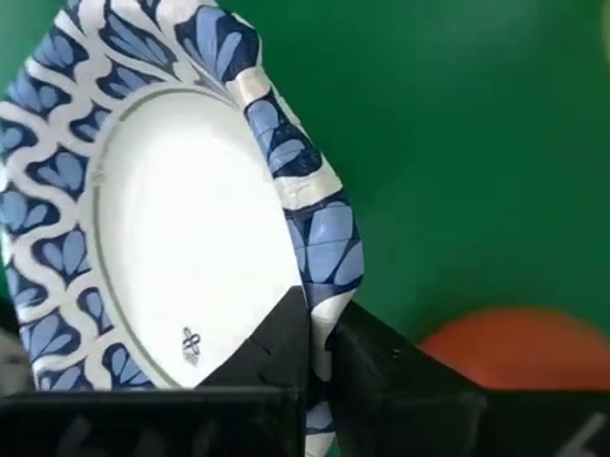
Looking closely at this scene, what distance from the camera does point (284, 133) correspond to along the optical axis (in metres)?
0.088

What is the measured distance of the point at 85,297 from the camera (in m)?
0.157

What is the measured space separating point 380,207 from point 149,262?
0.311 feet

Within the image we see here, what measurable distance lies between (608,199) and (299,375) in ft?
0.498

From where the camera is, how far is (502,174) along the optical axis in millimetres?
160

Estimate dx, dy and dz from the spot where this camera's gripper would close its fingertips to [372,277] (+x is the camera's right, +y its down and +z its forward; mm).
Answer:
(26, 1, 67)

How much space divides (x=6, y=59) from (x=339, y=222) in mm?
166

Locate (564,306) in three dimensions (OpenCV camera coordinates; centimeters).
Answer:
(10.5, 3.2, 17.3)

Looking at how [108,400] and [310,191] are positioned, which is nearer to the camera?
[108,400]

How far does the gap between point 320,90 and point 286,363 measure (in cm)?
11.7

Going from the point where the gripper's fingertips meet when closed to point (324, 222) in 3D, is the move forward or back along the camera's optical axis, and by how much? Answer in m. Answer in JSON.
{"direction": "back", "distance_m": 0.025}

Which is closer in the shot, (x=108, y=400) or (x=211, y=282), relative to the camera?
(x=108, y=400)

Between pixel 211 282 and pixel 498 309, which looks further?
pixel 498 309

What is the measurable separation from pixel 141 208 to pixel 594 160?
16.9 centimetres

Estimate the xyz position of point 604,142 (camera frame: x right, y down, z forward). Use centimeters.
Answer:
(10.6, -3.1, 15.3)

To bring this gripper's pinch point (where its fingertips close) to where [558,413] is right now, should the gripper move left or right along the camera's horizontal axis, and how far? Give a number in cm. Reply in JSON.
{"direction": "right", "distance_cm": 1.9}

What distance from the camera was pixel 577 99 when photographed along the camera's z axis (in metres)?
0.149

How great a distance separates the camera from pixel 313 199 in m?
0.086

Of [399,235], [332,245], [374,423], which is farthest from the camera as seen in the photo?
[399,235]

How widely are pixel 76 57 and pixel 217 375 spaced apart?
12.2 cm

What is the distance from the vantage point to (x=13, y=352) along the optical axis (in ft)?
0.649

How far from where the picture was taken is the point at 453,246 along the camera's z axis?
6.70 inches

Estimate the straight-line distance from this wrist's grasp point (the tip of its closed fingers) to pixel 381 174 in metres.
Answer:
0.073

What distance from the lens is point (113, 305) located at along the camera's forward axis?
0.163 metres

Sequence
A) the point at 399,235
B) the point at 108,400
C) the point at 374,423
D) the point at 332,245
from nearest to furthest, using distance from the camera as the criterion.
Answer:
the point at 108,400, the point at 374,423, the point at 332,245, the point at 399,235

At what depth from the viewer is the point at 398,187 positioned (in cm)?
16.5

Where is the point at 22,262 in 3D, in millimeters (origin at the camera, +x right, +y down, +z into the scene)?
(-105, 12, 144)
